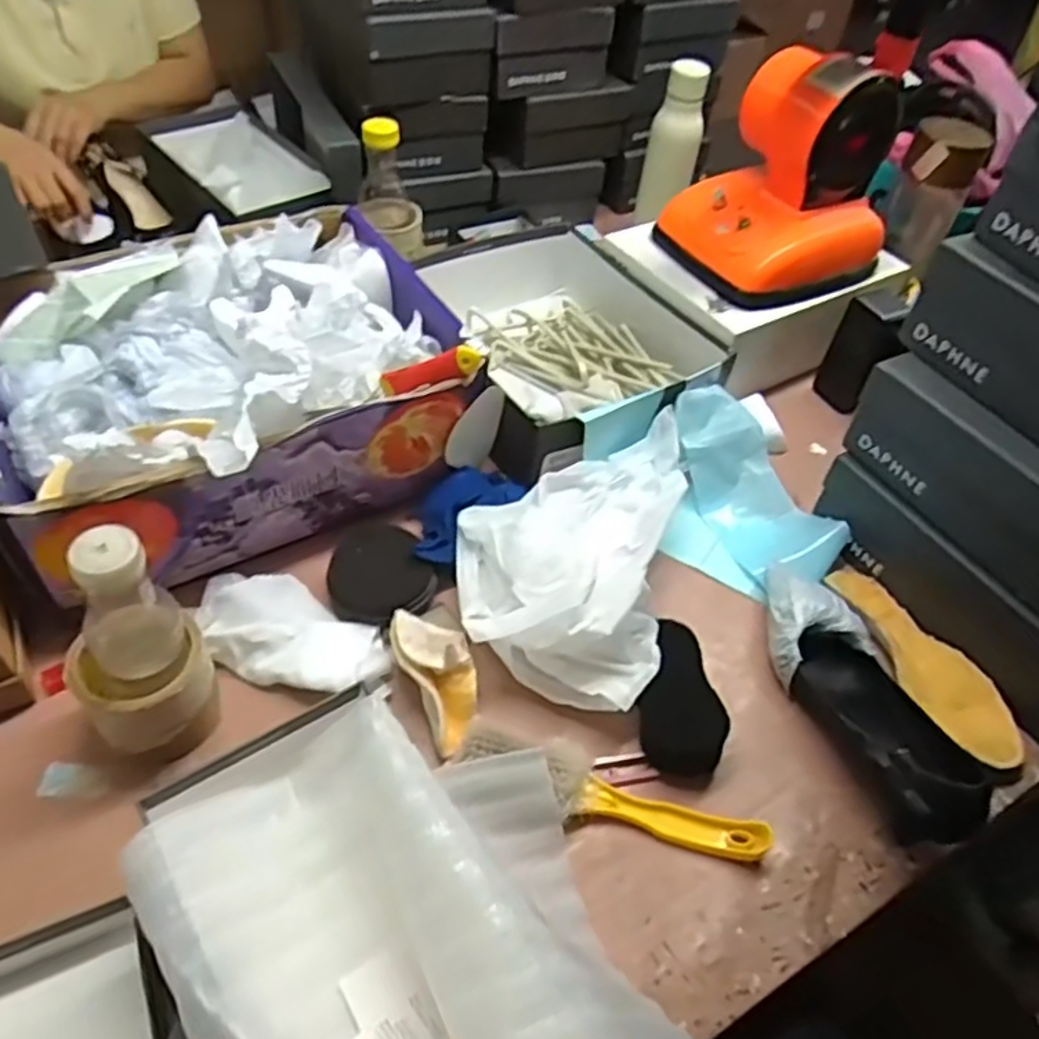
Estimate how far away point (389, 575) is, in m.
0.67
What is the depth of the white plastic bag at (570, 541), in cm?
69.6
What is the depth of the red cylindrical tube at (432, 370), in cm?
68.1
